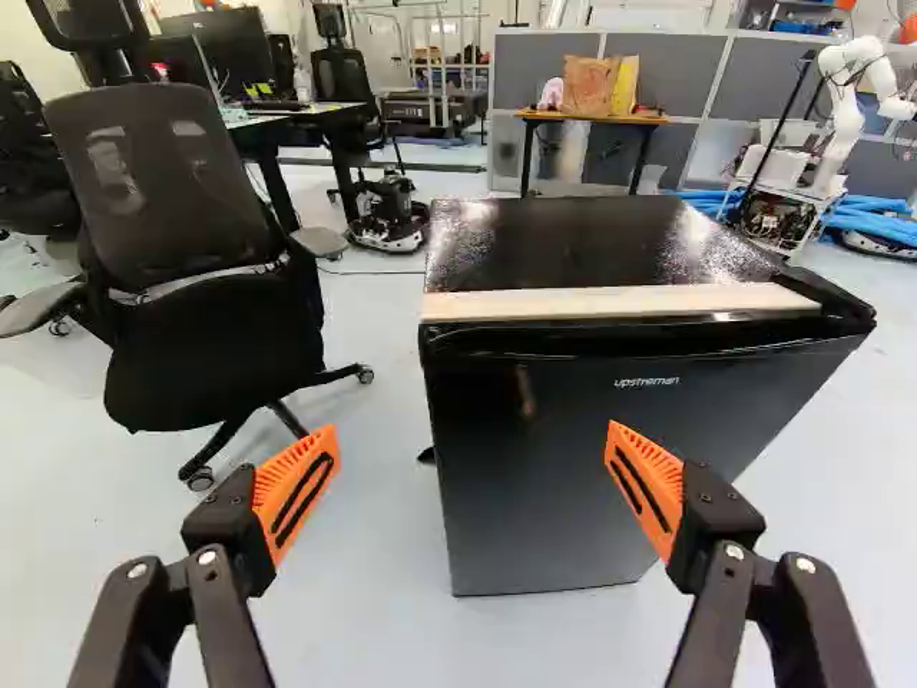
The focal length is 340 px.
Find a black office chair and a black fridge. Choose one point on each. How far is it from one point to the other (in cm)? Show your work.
Black office chair: pixel (214, 344), depth ≈ 80.4 cm
Black fridge: pixel (545, 489), depth ≈ 49.2 cm
Difference in the image plane ≈ 74.8 cm
Depth difference = 80.4 - 49.2 = 31.2 cm
Total distance = √(difference in the image plane² + depth difference²) = √(74.8² + 31.2²) = 81.0 cm
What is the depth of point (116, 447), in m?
1.170
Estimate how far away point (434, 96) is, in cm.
519.9
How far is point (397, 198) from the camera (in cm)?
228.9
